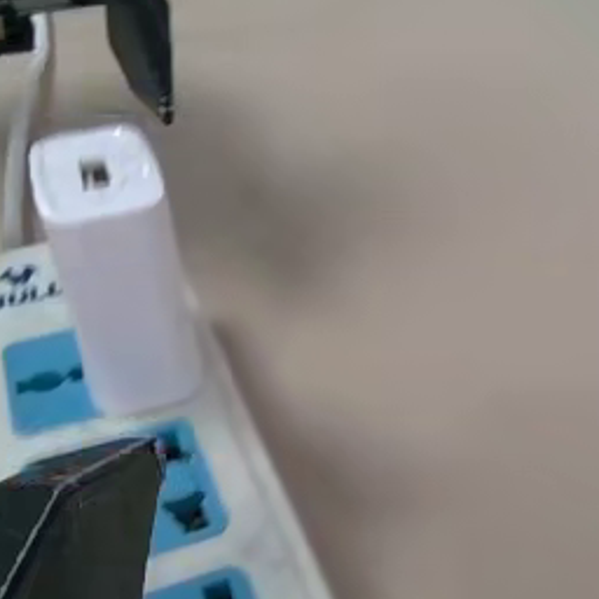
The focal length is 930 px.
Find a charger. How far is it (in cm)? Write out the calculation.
Pixel: (111, 274)
Edge pixels: (83, 129), (153, 408)
Size in pixels = √((153 - 83)² + (408 - 129)²) = 288 px
Physical size ≈ 6.1 cm
Depth = focal length · physical size / size in pixels = 930 · 6.1 / 288 = 19.7 cm
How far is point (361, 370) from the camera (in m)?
0.239
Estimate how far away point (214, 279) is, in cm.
27.5
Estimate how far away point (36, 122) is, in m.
0.366
